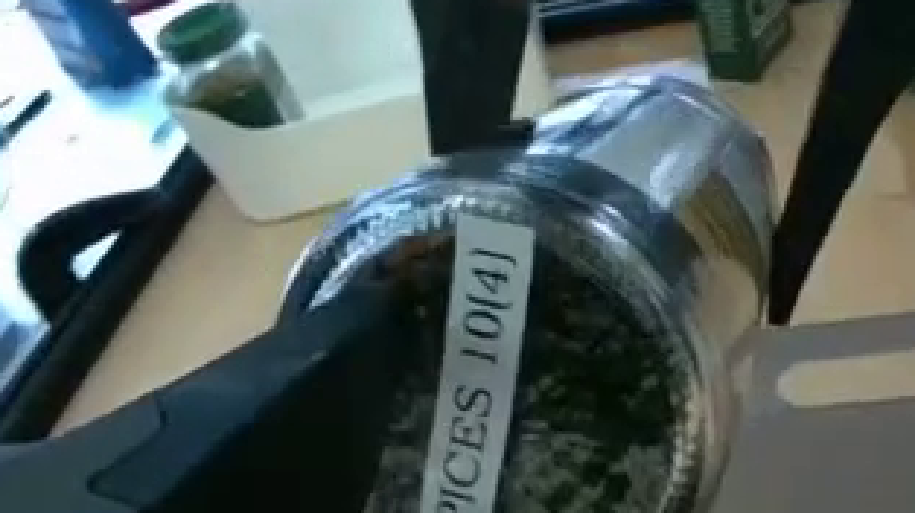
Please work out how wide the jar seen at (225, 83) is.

Around 5.5 centimetres.

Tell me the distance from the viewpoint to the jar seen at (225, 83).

Around 46.6 centimetres.

